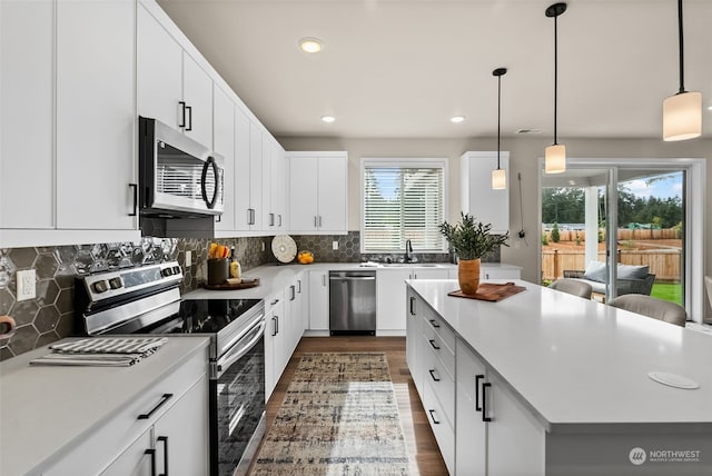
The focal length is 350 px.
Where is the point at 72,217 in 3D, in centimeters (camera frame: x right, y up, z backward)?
(-92, 7, -112)

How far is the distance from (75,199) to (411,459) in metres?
2.07

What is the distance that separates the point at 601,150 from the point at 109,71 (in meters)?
5.75

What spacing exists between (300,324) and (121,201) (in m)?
2.82

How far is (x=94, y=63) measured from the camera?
1.19m

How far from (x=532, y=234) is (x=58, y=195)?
5.08 metres

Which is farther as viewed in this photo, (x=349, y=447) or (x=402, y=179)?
(x=402, y=179)

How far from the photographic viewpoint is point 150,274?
1.92m

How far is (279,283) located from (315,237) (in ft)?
6.15

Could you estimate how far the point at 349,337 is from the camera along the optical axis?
14.0 ft

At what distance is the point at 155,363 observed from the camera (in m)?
1.20

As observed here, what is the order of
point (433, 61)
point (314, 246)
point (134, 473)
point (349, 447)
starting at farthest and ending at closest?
point (314, 246), point (433, 61), point (349, 447), point (134, 473)

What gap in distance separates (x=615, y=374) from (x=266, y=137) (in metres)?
3.35

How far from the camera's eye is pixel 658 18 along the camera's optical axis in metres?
2.13

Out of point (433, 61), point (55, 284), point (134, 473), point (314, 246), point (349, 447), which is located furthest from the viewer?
point (314, 246)

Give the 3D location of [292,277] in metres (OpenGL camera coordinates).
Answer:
(-0.64, -0.39, -3.45)

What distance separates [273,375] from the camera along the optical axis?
261cm

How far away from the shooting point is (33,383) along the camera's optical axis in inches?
40.5

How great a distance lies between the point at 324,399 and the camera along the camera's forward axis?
2695mm

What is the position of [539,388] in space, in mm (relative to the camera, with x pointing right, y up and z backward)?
(507, -418, -956)

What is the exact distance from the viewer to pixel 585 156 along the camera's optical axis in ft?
16.1

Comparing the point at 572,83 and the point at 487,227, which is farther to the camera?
the point at 572,83
